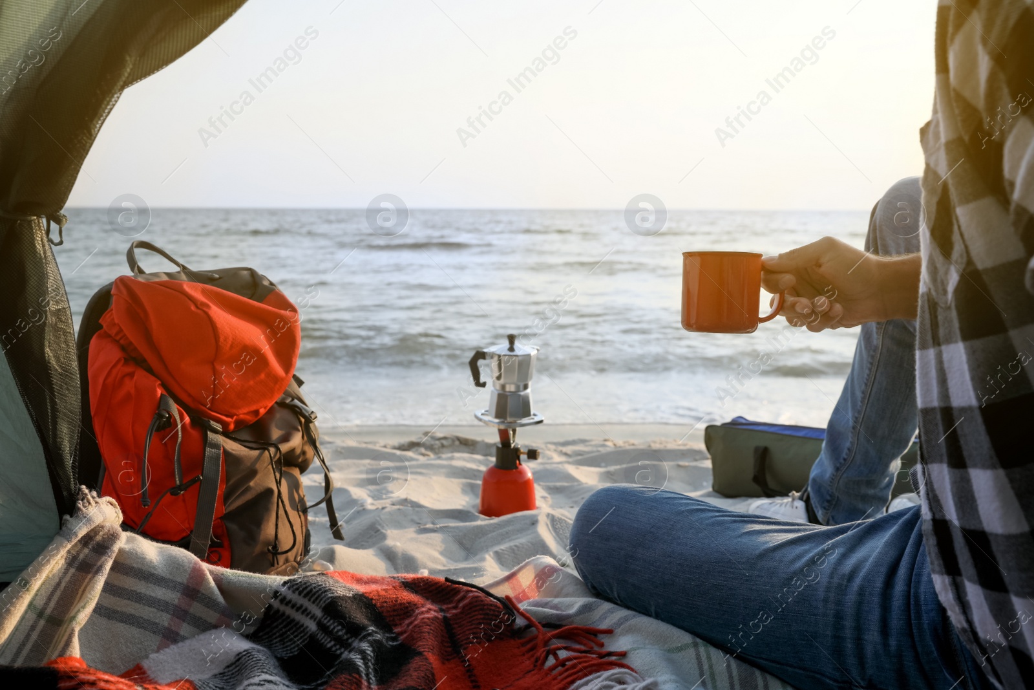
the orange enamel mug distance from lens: 105.2 cm.
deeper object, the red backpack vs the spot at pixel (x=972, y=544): The red backpack.
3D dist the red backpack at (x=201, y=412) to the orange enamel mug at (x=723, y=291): 72.2 cm.
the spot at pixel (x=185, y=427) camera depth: 123.9 cm.
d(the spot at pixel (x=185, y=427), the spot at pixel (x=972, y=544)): 95.9 cm.
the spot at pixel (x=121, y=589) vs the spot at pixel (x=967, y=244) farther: The spot at pixel (x=121, y=589).
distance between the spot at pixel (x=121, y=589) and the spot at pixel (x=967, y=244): 93.1 cm.
